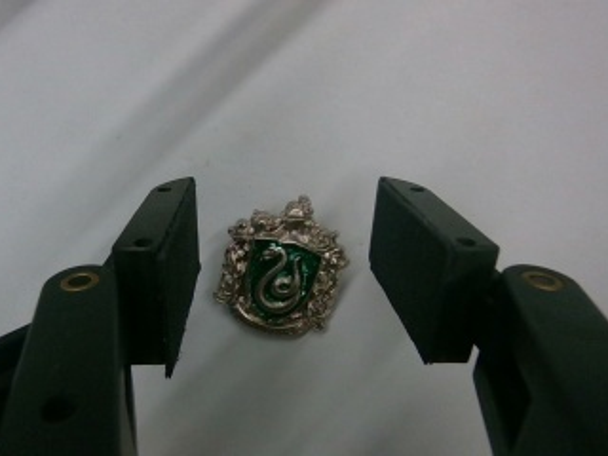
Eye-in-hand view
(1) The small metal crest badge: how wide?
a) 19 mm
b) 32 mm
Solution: b
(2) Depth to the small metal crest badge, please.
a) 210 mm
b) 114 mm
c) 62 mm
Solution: b
